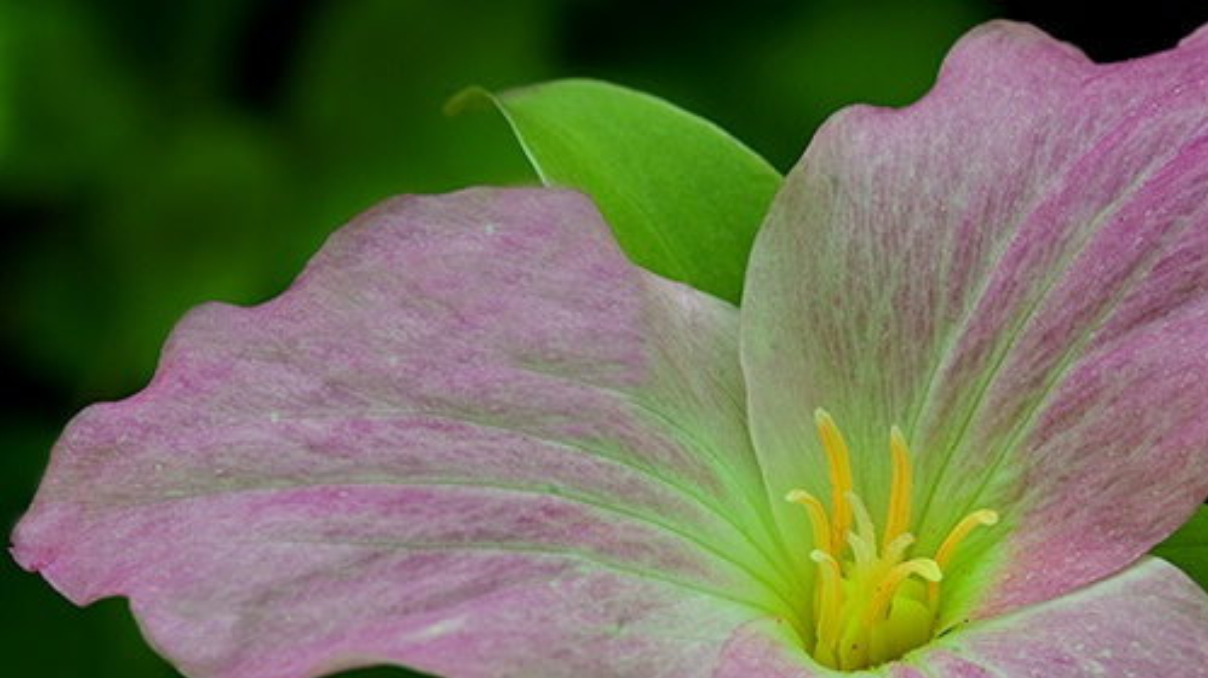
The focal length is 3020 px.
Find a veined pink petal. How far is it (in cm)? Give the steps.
Location: (441, 480)
Opposite edges: (49, 466), (761, 495)
Size in pixels = √((761 − 49)² + (495 − 466)²) = 713 px
Real size ≈ 4.8 cm
Distance from the camera = focal length × real size ÷ size in pixels = 3020 × 4.8 ÷ 713 = 20.3 cm
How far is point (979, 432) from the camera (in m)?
0.22
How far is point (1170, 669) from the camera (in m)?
0.20
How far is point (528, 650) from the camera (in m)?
0.19
